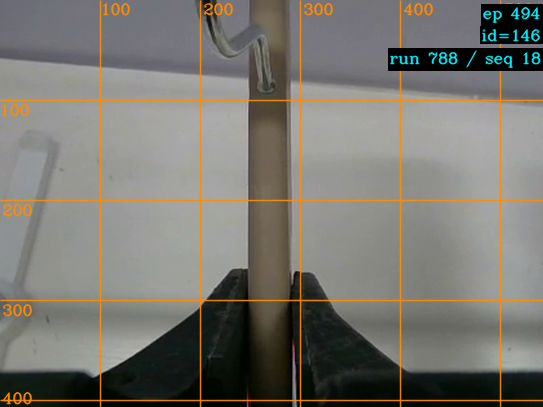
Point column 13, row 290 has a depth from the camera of 47.4 cm.
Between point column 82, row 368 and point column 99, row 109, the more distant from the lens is point column 99, row 109.
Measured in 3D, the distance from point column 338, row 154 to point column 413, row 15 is 15.7 cm.
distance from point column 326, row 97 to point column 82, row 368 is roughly 38.1 cm
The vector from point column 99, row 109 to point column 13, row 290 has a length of 21.5 cm.
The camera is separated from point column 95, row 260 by 50.9 cm.
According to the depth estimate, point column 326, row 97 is 58.2 cm from the camera.
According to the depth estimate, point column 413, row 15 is 48.7 cm from the camera.
